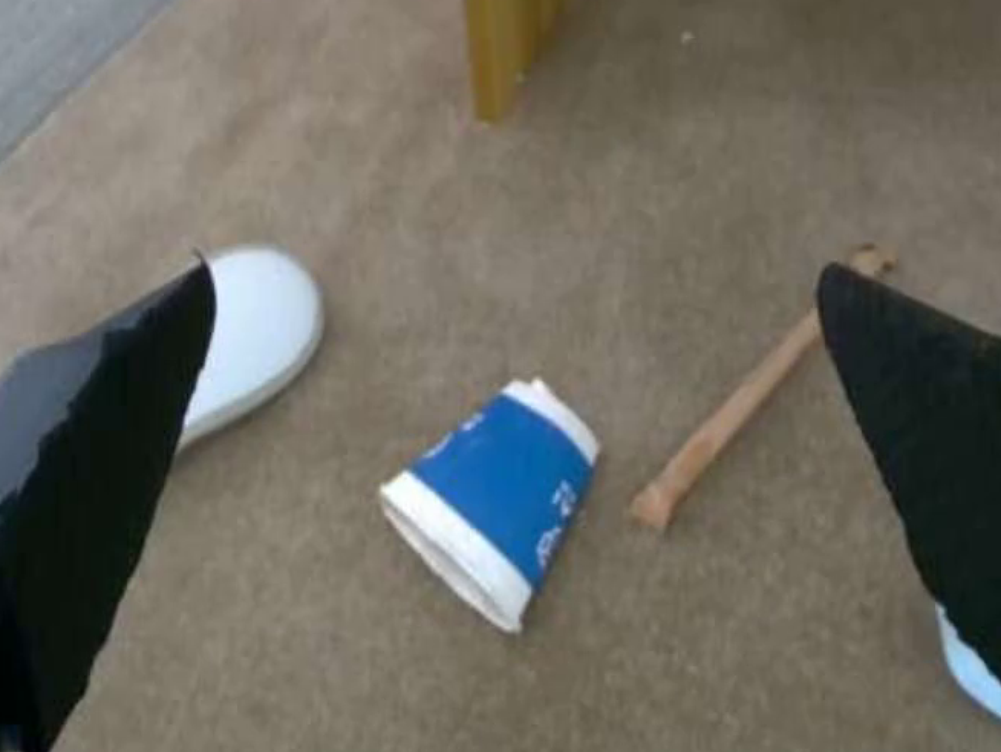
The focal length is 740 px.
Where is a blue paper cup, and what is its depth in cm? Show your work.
Pixel: (495, 496)
Edge pixels: (447, 436), (559, 548)
Size in the image = √((559 - 447)² + (548 - 436)²) = 158 px
Real size ≈ 9.2 cm
Distance = focal length · real size / size in the image = 740 · 9.2 / 158 = 43.1 cm
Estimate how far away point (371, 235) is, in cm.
65.4
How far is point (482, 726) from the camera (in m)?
0.389
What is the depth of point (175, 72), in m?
0.918
